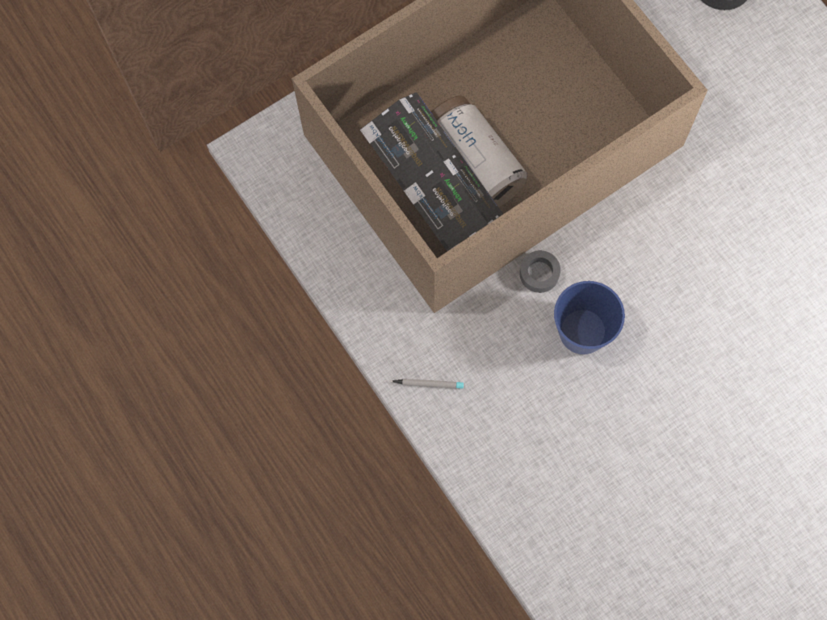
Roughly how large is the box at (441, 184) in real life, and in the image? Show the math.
Real size ≈ 18.2 cm
Edge pixels: (387, 109), (475, 232)
Apparent size = √((475 - 387)² + (232 - 109)²) = 151 px
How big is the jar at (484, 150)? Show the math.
Real size ≈ 14.7 cm
Edge pixels: (448, 99), (515, 194)
Apparent size = √((515 - 448)² + (194 - 99)²) = 116 px
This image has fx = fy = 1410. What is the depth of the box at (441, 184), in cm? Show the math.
Distance = focal length × real size / apparent size = 1410 × 18.2 / 151 = 169.9 cm
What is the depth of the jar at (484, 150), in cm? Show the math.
Distance = focal length × real size / apparent size = 1410 × 14.7 / 116 = 178.7 cm
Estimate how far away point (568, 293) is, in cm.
173.0
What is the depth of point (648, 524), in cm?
171.6
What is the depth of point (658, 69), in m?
1.752
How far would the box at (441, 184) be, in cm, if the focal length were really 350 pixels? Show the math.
Distance = focal length × real size / apparent size = 350 × 18.2 / 151 = 42.2 cm
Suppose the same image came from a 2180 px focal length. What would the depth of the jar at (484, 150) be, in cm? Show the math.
Distance = focal length × real size / apparent size = 2180 × 14.7 / 116 = 276.3 cm
